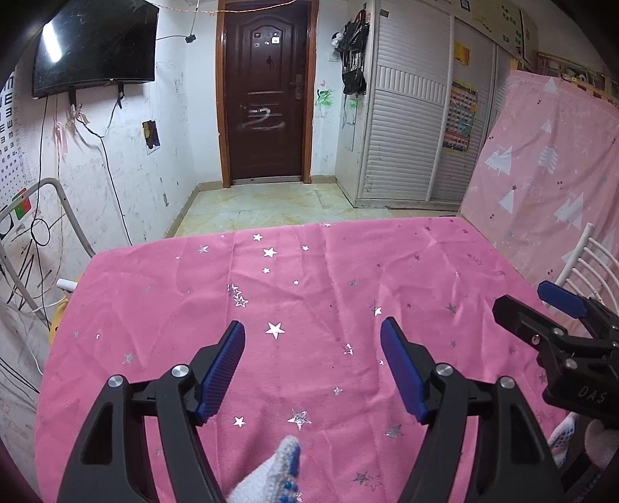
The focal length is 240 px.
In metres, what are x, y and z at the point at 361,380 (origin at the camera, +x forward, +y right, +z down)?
(0.145, 0.034, 0.079)

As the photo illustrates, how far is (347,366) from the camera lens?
0.154 meters

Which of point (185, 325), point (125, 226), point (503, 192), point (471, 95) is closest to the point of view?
point (185, 325)

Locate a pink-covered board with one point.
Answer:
(549, 174)

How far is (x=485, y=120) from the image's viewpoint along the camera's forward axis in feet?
5.046

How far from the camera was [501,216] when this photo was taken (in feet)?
3.699

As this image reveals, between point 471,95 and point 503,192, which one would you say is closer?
point 503,192

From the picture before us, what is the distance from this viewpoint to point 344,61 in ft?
4.260

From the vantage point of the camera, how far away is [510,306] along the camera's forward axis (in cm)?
10.1

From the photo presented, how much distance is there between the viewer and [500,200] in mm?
1122

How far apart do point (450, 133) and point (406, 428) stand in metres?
2.301

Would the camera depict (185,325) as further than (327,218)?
No

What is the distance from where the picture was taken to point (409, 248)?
26.7cm

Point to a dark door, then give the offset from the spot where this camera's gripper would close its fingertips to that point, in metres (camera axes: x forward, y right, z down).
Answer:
(267, 101), offset (1.690, -0.406, -1.556)

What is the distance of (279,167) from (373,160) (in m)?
1.013

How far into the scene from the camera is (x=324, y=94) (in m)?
1.799

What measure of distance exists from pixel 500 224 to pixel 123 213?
2156 millimetres

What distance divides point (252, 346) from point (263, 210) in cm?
181.3

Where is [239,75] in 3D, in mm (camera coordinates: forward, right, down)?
(1594, -651, -1718)
